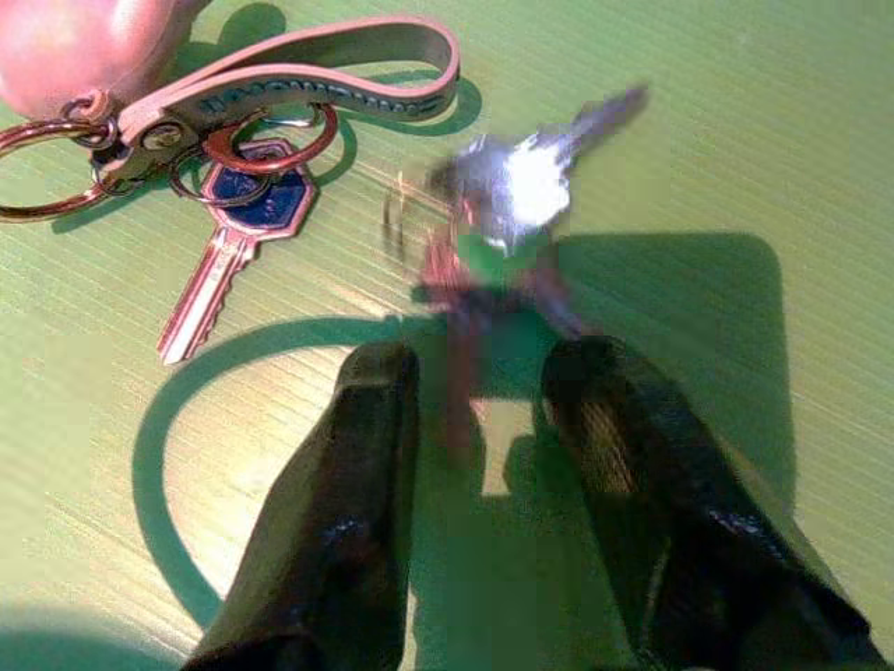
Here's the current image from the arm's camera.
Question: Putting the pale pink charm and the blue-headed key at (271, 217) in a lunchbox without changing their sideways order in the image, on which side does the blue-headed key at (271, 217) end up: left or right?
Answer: Right

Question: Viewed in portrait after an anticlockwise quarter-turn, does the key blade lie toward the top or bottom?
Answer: Bottom

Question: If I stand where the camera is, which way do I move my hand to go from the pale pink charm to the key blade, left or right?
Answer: Right

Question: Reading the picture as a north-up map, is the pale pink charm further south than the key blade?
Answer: No

